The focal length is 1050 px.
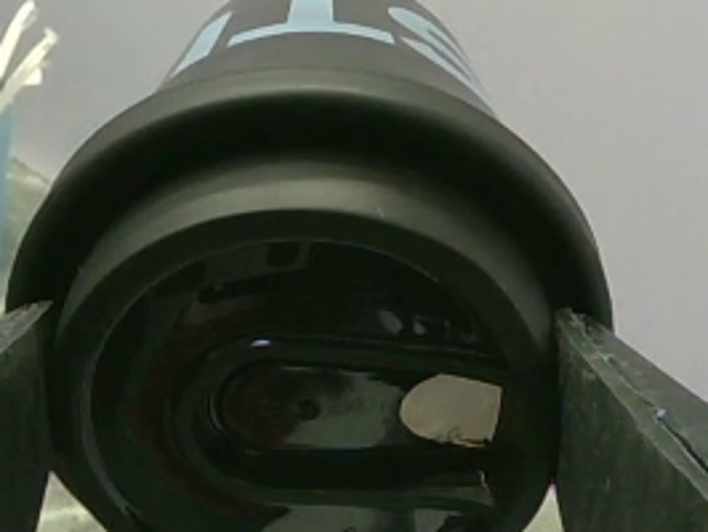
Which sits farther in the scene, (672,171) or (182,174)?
(672,171)

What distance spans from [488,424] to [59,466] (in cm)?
6.1

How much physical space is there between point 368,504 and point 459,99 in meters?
0.059

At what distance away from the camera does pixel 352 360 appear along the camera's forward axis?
0.141 m

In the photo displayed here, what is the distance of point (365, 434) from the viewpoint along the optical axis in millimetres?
152

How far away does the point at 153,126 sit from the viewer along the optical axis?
0.438 feet

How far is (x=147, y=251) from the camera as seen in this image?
5.05 inches

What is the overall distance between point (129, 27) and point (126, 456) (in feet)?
2.539

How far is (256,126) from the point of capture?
134 mm

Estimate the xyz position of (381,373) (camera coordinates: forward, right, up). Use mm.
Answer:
(144, 4, -15)

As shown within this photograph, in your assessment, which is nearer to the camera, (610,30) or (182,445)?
(182,445)

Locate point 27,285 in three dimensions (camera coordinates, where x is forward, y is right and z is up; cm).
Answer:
(14.5, -4.5, -0.3)

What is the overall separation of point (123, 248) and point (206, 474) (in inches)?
1.52

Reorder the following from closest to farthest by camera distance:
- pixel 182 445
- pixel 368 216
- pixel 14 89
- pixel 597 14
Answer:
pixel 368 216 < pixel 182 445 < pixel 597 14 < pixel 14 89

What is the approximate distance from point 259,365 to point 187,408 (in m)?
0.012

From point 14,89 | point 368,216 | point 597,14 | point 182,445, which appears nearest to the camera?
point 368,216

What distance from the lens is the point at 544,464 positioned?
0.145m

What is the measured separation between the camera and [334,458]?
15.3 cm

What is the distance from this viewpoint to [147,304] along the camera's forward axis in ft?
0.447

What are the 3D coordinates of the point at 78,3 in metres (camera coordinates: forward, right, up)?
(0.886, -0.238, 0.226)

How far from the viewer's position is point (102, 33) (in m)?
0.888

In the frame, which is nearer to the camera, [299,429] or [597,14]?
[299,429]

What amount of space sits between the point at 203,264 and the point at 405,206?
0.027 m
